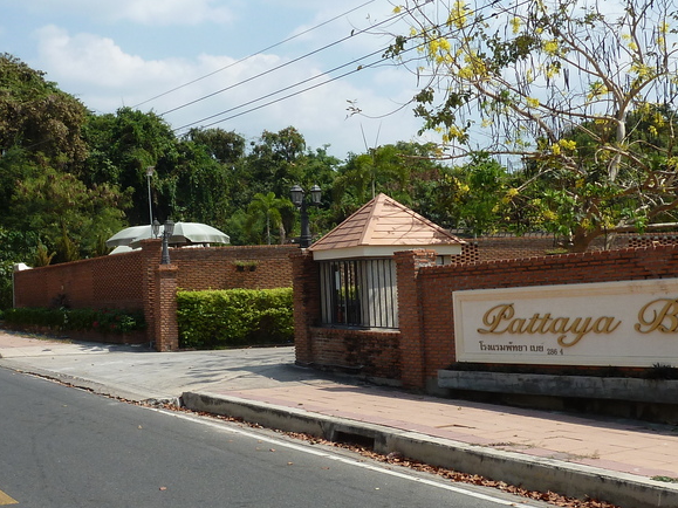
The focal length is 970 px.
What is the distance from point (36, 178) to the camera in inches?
1676

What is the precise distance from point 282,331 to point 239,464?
1384 centimetres

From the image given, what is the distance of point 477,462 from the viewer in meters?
8.92

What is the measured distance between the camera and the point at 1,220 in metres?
41.3

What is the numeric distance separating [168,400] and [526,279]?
5556 millimetres

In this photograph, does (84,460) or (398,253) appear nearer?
(84,460)

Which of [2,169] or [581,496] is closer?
[581,496]

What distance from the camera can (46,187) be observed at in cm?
4232

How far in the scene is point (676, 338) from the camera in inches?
430

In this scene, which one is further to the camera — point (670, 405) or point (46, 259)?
point (46, 259)

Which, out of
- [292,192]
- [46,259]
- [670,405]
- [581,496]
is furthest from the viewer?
[46,259]

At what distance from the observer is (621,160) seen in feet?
50.5

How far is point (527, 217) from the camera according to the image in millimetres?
15913

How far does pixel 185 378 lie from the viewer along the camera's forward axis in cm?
1645

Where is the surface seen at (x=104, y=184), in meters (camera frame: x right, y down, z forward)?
(-12.68, -3.77, 51.82)

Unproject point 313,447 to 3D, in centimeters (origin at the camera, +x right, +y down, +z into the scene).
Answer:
(-28, 208, 1039)

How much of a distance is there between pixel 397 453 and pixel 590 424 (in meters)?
2.51

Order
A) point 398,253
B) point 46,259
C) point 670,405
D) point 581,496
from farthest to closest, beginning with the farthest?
1. point 46,259
2. point 398,253
3. point 670,405
4. point 581,496

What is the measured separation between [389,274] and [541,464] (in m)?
7.68

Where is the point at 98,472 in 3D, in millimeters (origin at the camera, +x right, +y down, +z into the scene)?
(-2177, 1980, 8603)

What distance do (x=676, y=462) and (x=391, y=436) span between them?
9.24 ft

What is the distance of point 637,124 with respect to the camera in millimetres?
16470

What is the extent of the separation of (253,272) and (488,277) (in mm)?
11838
